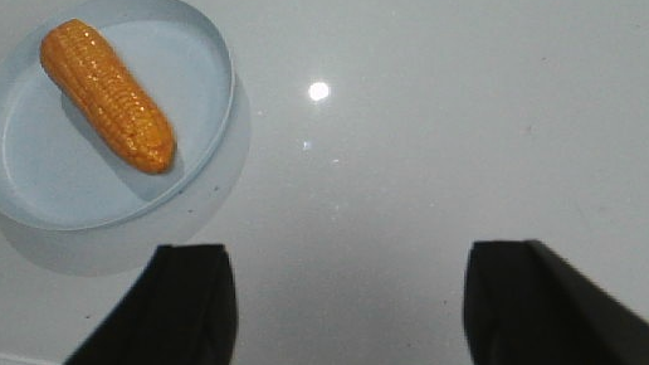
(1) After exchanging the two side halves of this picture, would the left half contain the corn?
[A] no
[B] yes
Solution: A
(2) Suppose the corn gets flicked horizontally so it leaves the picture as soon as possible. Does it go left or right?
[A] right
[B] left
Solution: B
